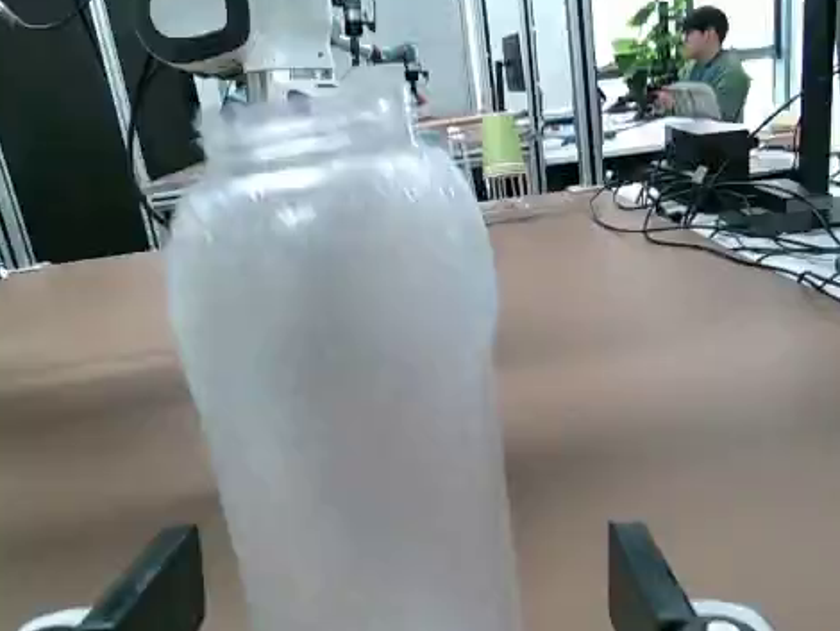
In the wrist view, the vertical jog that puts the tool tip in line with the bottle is 1 in up.
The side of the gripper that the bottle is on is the left.
